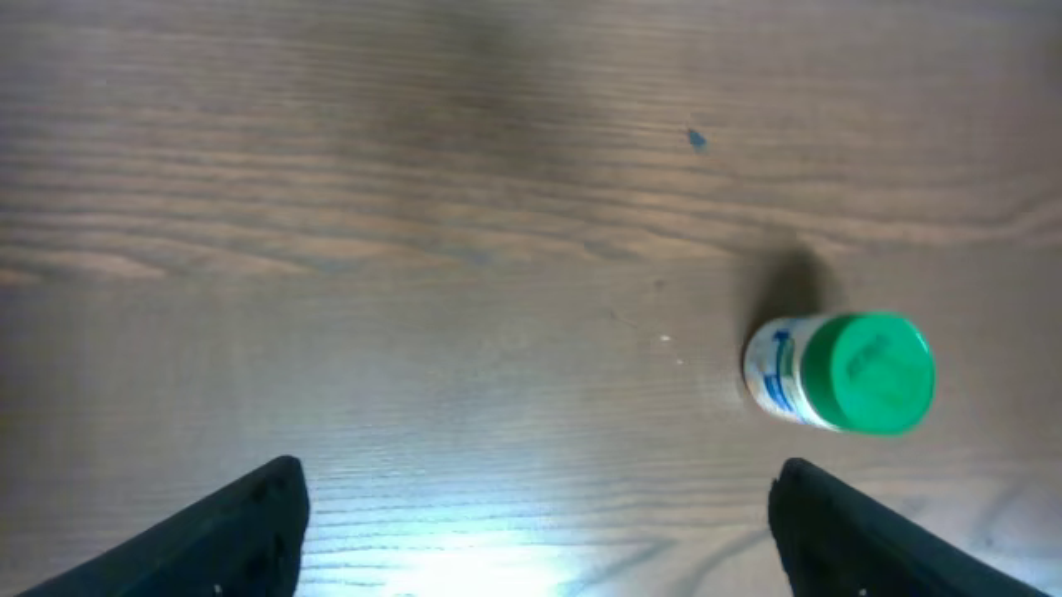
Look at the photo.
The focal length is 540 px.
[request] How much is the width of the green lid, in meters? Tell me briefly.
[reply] The width of the green lid is 0.07 m.
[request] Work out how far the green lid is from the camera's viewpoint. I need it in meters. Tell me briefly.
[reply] The range from the camera to the green lid is 0.28 m.
